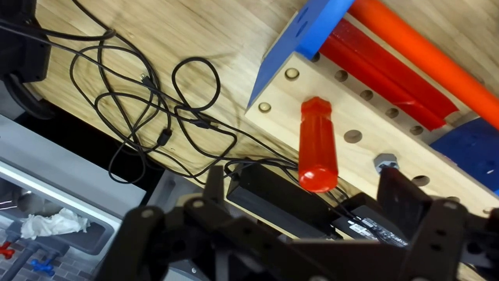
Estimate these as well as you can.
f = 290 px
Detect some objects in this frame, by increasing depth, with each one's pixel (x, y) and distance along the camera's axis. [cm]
red faucet handle: [318, 171], 16.6 cm
orange tube: [384, 22], 22.8 cm
black cable: [158, 101], 39.6 cm
toy kitchen sink: [32, 164], 52.2 cm
crumpled white tissue: [66, 221], 59.8 cm
blue faucet handle: [38, 266], 65.0 cm

